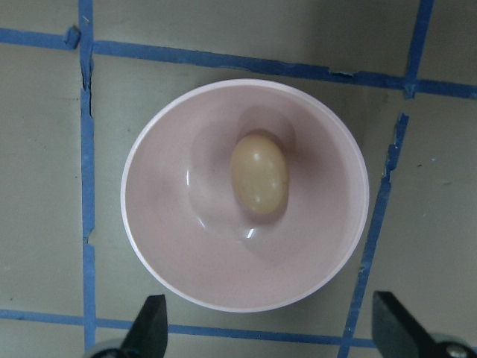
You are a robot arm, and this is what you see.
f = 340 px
Exercise: find the lateral displacement from the fingertips to the pink bowl at [229, 260]. Use centimeters.

2.1 centimeters left

According to the camera on the gripper, do we move up or down to point at the egg at [258, 168]?

Up

How far in front of the tool tip does the egg at [258, 168] sit along the gripper's pointing direction, ignoring sideways offset? Use centimeters.

7.3 centimeters

